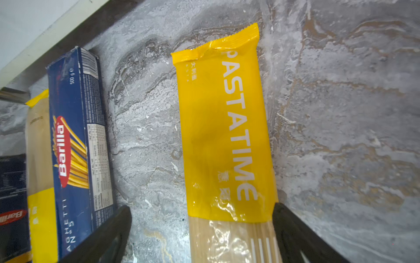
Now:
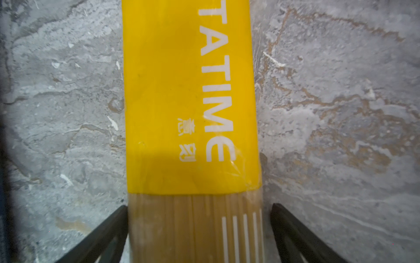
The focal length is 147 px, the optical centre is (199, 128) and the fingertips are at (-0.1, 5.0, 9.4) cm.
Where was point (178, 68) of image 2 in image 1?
[216, 138]
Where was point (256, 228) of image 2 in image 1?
[276, 248]
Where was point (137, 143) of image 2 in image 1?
[193, 185]
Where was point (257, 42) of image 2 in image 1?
[271, 106]
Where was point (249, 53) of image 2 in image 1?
[263, 125]
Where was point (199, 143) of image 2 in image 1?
[232, 187]
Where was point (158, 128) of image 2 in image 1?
[206, 176]
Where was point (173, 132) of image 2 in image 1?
[215, 179]
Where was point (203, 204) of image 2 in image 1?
[237, 228]
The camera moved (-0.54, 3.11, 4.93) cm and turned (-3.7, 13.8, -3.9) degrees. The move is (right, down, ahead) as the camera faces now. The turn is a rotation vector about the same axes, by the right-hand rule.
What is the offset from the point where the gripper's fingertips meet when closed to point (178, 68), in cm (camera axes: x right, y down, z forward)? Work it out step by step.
In image 1: (216, 138)
Lens distortion: small
Without the rotation = (216, 138) rotated by (3.7, -13.8, 3.9) degrees = (180, 128)
Parallax in y = 128 - 68 = 60 px
Pixels from centre = 128 - 128 = 0 px
Depth = (focal length × move down - pixels from centre × move ahead) / parallax = (147 × 3.11 - 0 × 4.93) / 60 = (457.17 - 0) / 60 = 457.17 / 60 = 7.6 cm
Right of the camera ≈ -1.1 cm
Down from the camera ≈ -2.9 cm
From the fingertips = (right, down, depth) - fingertips = (-1.1, -2.9, 7.6) - (-0.1, 5.0, 9.4) = (-1.0, -7.9, -1.8) cm
If I closed now, would that point be between the fingertips? no
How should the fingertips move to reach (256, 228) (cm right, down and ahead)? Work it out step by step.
In image 1: (276, 248)
Lens distortion: small
Without the rotation = (276, 248) rotated by (3.7, -13.8, 3.9) degrees = (226, 228)
Parallax in x = 226 - 256 = -30 px
Pixels from centre = 226 - 199 = 27 px
Depth = (focal length × move right - pixels from centre × move ahead) / parallax = (147 × (-0.54) - 27 × 4.93) / (-30) = (-79.38 - 133.11) / (-30) = -212.49 / (-30) = 7.1 cm
Right of the camera ≈ 2.7 cm
Down from the camera ≈ 4.5 cm
From the fingertips = (right, down, depth) - fingertips = (2.7, 4.5, 7.1) - (-0.1, 5.0, 9.4) = (2.8, -0.5, -2.3) cm
If I closed now, would that point be between the fingertips? maybe
